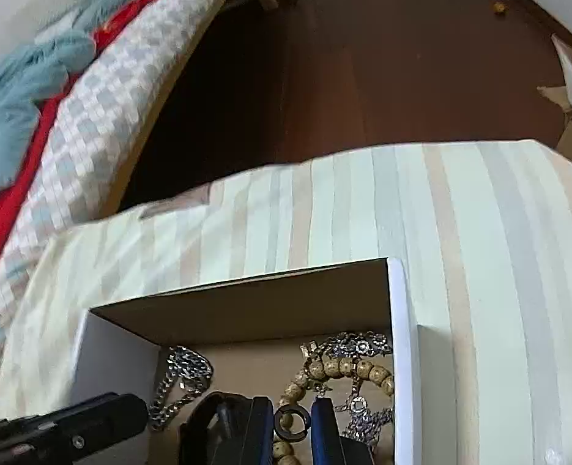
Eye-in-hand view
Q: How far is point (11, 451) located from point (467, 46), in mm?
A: 1379 mm
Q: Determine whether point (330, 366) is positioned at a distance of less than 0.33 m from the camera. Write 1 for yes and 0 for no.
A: 1
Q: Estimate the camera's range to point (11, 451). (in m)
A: 0.076 m
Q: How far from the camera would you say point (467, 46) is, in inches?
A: 41.3 in
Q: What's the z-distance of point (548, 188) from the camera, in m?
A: 0.190 m
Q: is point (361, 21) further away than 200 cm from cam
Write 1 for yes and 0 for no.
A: 0
